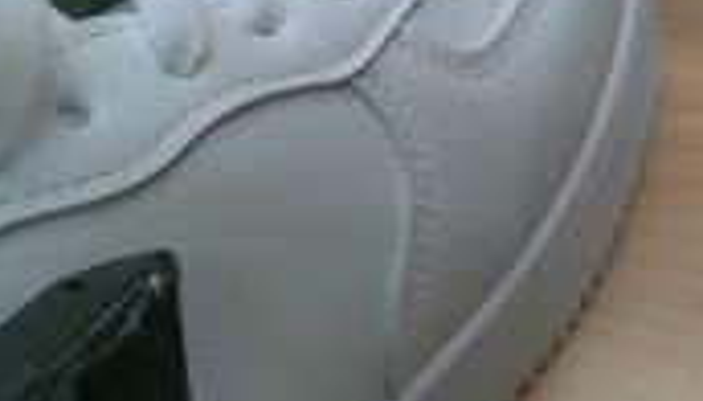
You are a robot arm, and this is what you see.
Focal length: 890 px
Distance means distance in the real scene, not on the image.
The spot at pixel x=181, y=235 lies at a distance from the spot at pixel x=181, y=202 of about 0.4 cm.
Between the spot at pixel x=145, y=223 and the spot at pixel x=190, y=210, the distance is 0.6 cm.
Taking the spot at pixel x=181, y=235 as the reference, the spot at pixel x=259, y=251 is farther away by 2.2 cm.
